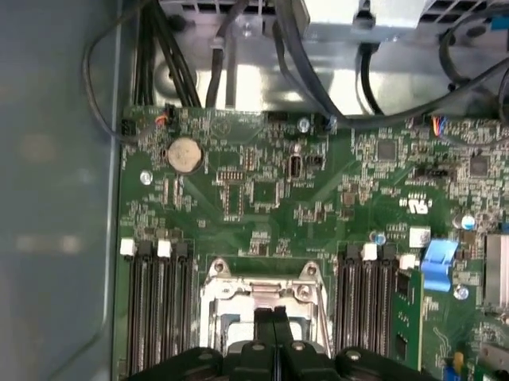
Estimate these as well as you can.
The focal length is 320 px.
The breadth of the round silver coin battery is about 0.8 inches.
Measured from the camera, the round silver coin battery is 7.3 inches away.
